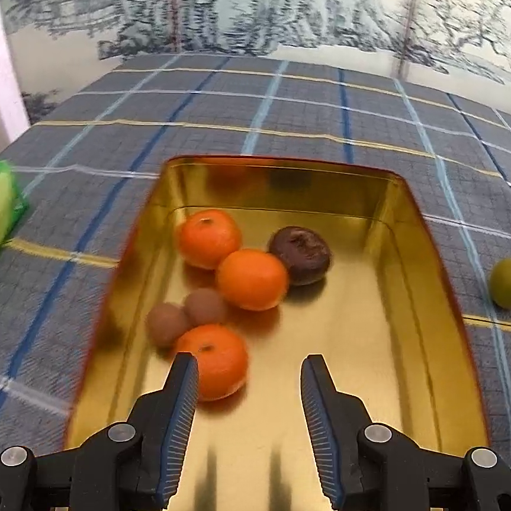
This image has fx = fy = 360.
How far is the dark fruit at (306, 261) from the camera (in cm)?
23.6
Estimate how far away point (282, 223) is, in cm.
27.8
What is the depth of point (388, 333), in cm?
21.6
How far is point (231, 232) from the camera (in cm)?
22.9
